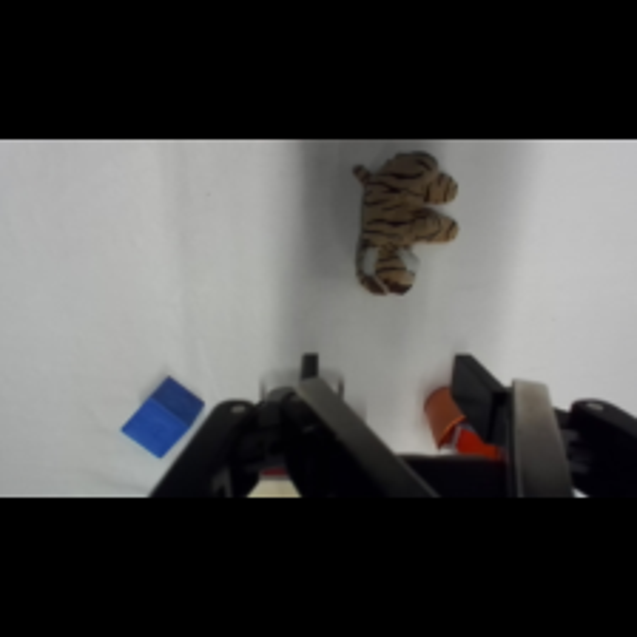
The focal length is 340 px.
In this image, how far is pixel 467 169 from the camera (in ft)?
1.187

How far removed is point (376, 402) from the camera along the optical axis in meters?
0.433

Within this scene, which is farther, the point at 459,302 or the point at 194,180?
the point at 459,302

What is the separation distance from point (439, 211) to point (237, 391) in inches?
12.41

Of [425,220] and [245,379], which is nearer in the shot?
[425,220]

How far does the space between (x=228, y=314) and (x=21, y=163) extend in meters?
0.263

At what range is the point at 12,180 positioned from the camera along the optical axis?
364 mm

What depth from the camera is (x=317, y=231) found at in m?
0.378

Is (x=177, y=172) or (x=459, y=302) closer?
(x=177, y=172)

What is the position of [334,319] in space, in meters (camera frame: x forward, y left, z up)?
(0.404, -0.017, 0.003)

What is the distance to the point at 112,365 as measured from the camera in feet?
1.378

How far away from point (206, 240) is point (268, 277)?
0.079 metres

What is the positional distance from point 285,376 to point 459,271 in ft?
0.782

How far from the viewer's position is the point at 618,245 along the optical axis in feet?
1.258

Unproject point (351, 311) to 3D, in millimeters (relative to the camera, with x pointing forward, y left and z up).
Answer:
(402, -37, 13)

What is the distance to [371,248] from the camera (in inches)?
13.28

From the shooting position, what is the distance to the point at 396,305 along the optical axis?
40.0cm

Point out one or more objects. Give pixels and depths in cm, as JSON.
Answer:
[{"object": "striped plush tiger", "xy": [399, 220], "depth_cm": 32.5}, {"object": "white counter", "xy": [172, 271], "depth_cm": 38.9}]
